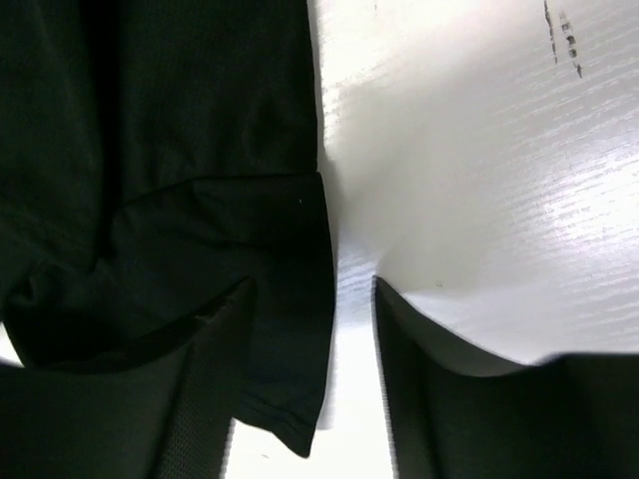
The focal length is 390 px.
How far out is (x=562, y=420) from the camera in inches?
1.31

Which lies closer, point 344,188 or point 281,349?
point 344,188

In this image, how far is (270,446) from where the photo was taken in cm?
21.1

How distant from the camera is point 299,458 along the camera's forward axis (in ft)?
0.687

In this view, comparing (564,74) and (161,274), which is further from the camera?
(161,274)

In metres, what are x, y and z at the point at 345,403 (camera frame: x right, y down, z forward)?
(0.008, 0.078, 0.183)

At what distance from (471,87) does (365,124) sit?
33 millimetres

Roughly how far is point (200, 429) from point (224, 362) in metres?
0.020

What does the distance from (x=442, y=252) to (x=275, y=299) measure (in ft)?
0.227

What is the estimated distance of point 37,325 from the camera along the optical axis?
0.604 ft

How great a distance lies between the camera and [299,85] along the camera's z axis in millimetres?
122

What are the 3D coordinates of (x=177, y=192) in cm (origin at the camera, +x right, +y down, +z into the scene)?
(-5.8, -1.7, 14.9)

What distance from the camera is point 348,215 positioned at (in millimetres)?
141

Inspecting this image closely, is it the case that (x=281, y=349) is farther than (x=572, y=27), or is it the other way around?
(x=281, y=349)

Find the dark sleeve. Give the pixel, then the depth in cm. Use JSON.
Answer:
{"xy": [290, 399], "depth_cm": 18.7}

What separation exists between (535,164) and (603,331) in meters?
0.068

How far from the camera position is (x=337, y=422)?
7.46 inches

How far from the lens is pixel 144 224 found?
157mm
